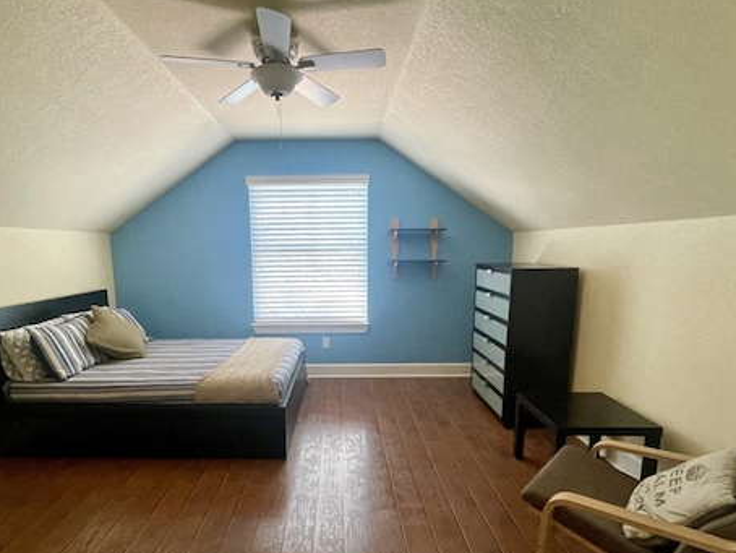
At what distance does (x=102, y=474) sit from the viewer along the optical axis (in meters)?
2.40

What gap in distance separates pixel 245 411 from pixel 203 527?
801 millimetres

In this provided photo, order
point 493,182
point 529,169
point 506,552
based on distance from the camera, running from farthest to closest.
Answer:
point 493,182 > point 529,169 > point 506,552

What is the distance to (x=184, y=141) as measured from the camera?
342 cm

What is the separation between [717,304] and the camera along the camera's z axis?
6.83 feet

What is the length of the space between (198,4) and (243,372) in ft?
6.77

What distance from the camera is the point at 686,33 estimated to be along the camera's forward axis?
1.42 m

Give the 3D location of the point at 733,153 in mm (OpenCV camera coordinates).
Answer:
(1329, -435, 1705)

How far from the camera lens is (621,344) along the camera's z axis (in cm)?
273

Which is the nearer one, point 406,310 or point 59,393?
point 59,393

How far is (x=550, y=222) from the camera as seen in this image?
140 inches

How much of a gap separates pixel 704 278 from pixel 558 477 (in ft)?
4.01

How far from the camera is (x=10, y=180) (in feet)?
7.89

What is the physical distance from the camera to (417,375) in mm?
4456

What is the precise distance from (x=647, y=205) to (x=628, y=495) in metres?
1.49

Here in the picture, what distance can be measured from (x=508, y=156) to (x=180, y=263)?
3243 millimetres

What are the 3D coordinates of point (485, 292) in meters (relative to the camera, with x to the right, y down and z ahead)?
(1.01, 0.17, 3.74)

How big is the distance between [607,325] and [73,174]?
12.3 feet

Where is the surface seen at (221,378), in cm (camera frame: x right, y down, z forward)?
(-100, 70, 269)

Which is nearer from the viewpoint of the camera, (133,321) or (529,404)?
(529,404)

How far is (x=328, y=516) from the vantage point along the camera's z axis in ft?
6.76

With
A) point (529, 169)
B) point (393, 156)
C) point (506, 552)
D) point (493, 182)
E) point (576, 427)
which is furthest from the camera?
point (393, 156)

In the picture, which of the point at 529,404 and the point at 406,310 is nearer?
the point at 529,404
